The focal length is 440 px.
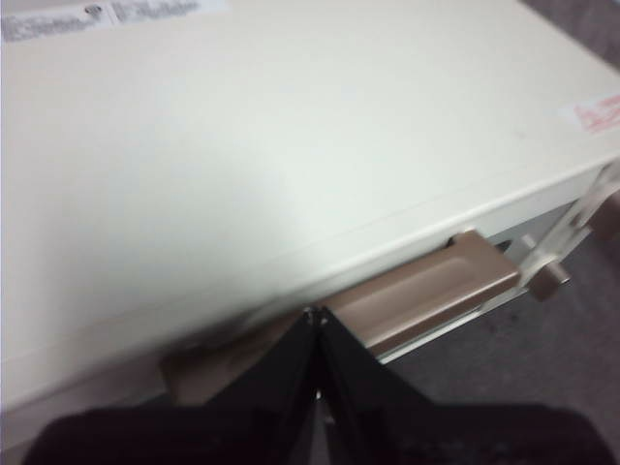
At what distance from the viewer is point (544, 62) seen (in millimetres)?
250

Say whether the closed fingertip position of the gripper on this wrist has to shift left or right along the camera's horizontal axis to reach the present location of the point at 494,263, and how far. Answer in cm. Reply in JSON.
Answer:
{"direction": "right", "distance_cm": 6.9}

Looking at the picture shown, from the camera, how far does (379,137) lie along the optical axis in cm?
20.2

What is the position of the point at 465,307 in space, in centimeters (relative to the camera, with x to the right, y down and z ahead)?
(5.7, 2.9, 17.0)

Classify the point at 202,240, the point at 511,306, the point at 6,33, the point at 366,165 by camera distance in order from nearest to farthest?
the point at 202,240 < the point at 366,165 < the point at 6,33 < the point at 511,306

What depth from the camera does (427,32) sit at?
0.259 metres

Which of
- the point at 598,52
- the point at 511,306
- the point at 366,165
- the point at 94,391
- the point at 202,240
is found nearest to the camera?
the point at 94,391

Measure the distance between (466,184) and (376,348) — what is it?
8.2 cm

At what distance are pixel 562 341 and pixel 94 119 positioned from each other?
377 mm

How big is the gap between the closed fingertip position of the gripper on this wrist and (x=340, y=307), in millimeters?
39

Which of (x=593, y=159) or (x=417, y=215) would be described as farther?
(x=593, y=159)

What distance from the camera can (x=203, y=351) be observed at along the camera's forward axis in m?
0.148

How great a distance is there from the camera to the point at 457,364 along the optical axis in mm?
349

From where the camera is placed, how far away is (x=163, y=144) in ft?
0.619

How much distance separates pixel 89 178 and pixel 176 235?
4.6cm

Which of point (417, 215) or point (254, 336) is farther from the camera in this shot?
point (417, 215)

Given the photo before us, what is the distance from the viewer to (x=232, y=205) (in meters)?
0.172

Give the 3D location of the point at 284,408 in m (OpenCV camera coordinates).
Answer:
(-0.006, 0.031, 0.078)

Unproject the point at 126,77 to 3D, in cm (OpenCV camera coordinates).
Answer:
(-9.2, -7.5, 21.3)

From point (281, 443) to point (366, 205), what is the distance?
0.115 meters

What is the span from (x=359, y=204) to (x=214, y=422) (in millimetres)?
131

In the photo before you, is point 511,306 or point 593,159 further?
point 511,306

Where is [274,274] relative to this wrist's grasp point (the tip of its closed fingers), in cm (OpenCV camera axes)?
(-1.6, -1.5, 3.3)

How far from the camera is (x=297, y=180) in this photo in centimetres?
18.2

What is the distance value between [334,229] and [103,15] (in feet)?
0.611

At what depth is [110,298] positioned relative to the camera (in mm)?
145

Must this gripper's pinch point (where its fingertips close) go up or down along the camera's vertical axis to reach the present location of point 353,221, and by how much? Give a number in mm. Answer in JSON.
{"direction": "up", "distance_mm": 34}
